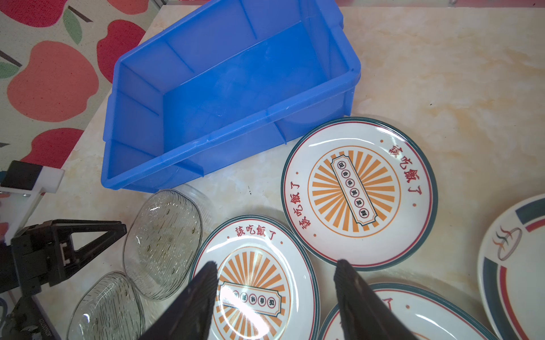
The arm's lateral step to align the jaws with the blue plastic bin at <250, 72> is 1.7 inches left.
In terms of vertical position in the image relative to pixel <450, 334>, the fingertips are further up.
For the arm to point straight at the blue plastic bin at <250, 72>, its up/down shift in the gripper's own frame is 2.6 inches up.
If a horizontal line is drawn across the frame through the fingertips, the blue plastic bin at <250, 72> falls above it.
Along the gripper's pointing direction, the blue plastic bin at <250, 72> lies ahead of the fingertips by 13.2 inches.
